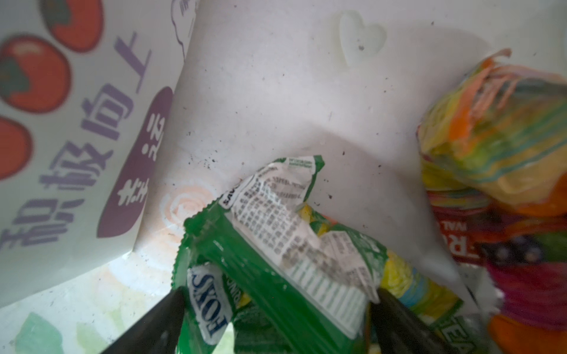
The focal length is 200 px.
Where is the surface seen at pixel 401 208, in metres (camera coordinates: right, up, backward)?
(0.084, -0.013, -0.136)

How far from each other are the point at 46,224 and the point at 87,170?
0.75 inches

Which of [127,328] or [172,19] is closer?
[172,19]

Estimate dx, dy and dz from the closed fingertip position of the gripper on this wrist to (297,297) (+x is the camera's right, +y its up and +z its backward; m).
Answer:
(0.007, 0.020, 0.036)

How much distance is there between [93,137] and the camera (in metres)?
0.062

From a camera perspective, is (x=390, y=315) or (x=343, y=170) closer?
(x=390, y=315)

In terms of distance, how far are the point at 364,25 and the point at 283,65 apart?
60 millimetres

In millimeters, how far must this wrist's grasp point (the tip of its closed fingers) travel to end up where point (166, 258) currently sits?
82

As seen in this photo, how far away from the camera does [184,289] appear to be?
83 millimetres

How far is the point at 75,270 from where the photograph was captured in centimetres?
8.5

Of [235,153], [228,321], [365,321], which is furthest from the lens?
[235,153]

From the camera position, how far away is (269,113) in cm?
13.2

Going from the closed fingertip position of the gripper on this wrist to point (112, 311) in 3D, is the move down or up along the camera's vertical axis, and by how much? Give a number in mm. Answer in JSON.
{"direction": "down", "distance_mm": 26}

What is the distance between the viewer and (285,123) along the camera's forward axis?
13.2cm

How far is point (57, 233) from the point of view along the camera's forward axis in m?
0.066

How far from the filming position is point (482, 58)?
136mm

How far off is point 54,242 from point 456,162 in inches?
5.44

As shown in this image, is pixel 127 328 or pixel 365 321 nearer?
pixel 365 321

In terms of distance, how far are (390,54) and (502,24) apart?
0.079m

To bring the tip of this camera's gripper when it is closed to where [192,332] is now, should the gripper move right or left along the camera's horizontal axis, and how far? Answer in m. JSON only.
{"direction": "left", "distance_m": 0.036}

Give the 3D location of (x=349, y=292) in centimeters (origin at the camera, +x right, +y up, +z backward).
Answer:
(2.2, -3.1, -6.2)

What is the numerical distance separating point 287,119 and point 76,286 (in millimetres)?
172

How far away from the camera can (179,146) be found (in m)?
0.130

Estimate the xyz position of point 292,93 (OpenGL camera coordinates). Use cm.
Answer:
(0.9, 5.9, -13.2)

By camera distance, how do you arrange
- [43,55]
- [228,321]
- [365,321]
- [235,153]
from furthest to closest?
[235,153], [228,321], [365,321], [43,55]

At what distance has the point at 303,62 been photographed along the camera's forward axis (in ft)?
0.432

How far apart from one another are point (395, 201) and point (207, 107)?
14.0 cm
